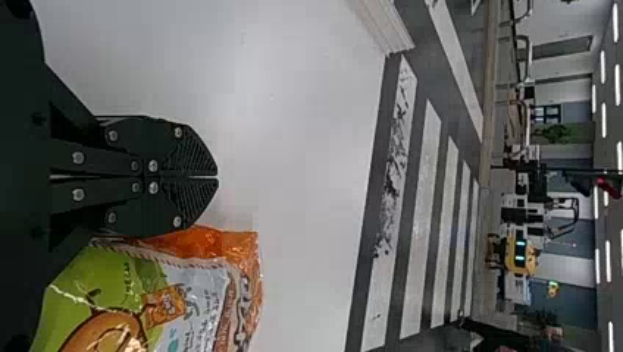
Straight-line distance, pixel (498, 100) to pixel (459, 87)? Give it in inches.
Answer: about 106.6 inches
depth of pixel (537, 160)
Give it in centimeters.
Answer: about 773.7 centimeters
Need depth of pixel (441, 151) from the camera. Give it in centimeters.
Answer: about 362.6 centimeters
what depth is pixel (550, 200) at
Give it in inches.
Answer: about 342.2 inches
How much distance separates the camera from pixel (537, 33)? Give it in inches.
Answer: about 407.5 inches
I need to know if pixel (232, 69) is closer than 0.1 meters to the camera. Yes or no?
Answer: no
